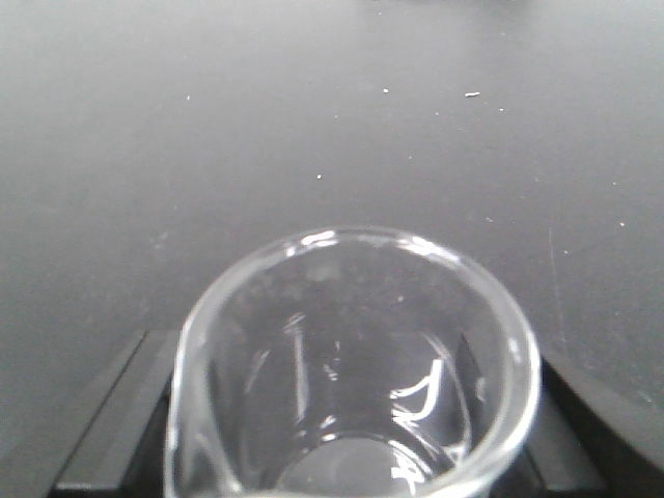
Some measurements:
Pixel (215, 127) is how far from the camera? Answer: 11 in.
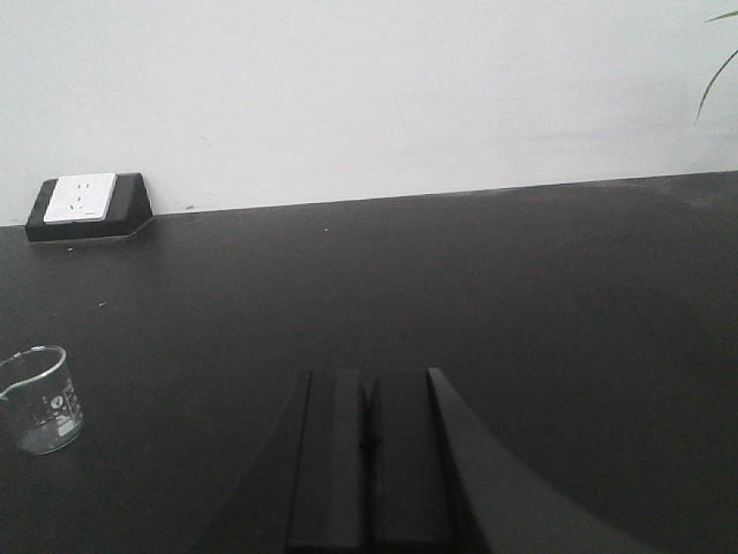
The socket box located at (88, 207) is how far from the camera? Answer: 32 in.
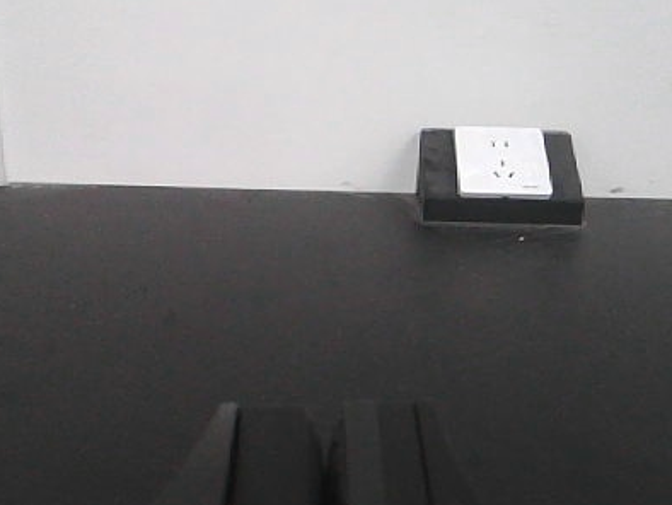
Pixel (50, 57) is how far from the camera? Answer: 32 in.
